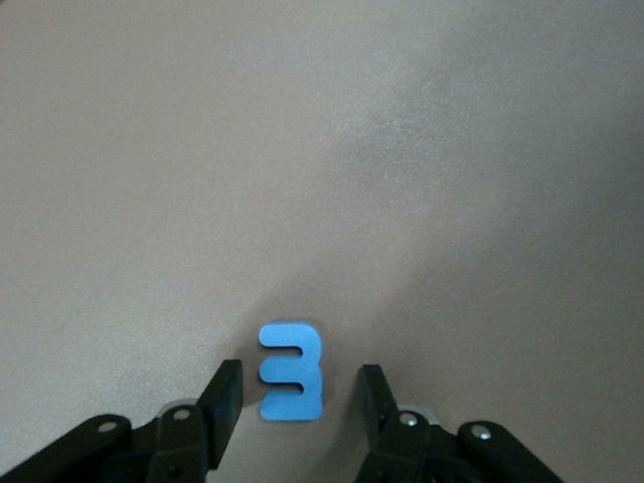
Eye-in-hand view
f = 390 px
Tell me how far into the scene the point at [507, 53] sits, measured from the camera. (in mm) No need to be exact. about 162 mm
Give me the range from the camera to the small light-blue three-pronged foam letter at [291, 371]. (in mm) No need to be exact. about 149 mm
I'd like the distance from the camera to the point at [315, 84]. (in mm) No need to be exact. about 164 mm
